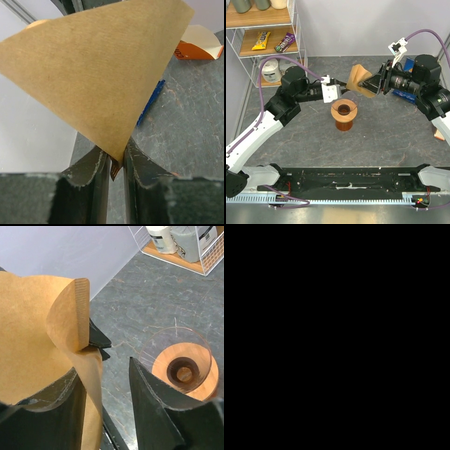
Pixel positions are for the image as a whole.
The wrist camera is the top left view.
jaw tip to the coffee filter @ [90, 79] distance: 2.3 in
